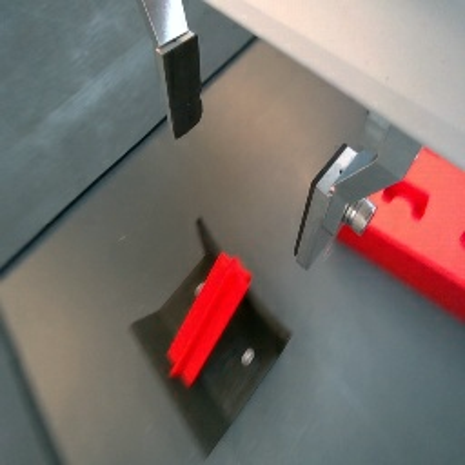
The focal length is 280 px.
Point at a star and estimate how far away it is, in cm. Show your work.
Position in the image: (209, 313)
Endpoints: (189, 309), (224, 329)
Span in the image = sqrt((224 - 189)**2 + (329 - 309)**2) = 40 px
Physical span ~ 3.8 cm
Distance = focal length * physical span / span in the image = 280 * 3.8 / 40 = 26.6 cm
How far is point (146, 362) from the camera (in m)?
0.311
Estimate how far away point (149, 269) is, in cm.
34.5
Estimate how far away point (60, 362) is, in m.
0.316
